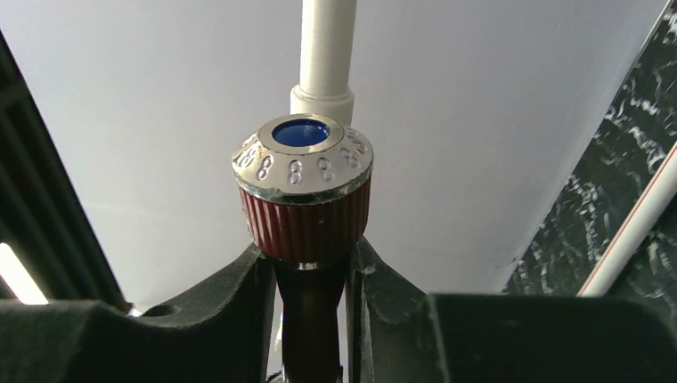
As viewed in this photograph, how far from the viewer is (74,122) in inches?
28.41

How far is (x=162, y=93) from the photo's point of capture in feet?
2.154

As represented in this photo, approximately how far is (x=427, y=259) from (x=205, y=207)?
489mm

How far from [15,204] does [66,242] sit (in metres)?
0.513

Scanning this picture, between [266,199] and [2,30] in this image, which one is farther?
[2,30]

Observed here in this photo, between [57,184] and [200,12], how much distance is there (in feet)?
7.112

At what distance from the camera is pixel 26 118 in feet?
6.204

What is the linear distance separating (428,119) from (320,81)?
19.03 inches

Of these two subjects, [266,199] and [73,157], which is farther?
[73,157]

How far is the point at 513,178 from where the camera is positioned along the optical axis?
0.681 meters

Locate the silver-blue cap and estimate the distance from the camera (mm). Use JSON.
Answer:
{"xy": [304, 182], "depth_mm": 97}

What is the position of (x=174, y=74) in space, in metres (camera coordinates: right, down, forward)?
(-0.272, -0.193, 0.632)

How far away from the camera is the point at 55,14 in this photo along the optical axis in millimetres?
593

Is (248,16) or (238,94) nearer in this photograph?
(248,16)

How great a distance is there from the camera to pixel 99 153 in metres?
0.762

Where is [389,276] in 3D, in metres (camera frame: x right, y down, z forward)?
(0.013, 0.021, 0.096)

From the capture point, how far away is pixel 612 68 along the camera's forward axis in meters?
0.547

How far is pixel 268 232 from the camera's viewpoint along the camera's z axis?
10.6 cm
